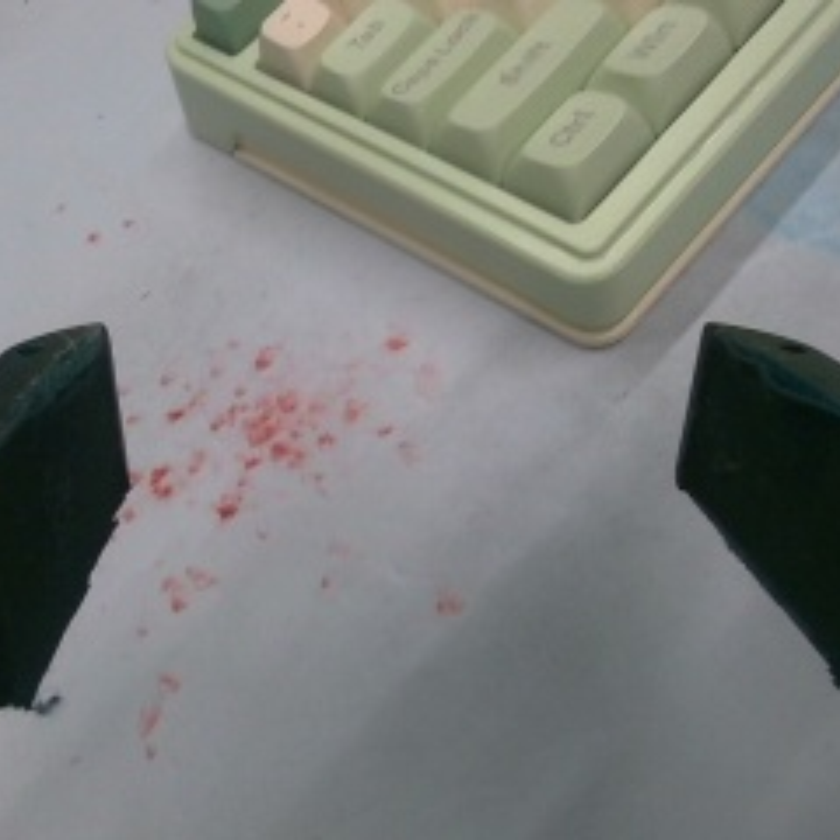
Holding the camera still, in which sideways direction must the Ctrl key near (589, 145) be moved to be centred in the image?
left
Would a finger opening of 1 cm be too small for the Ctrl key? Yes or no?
Yes
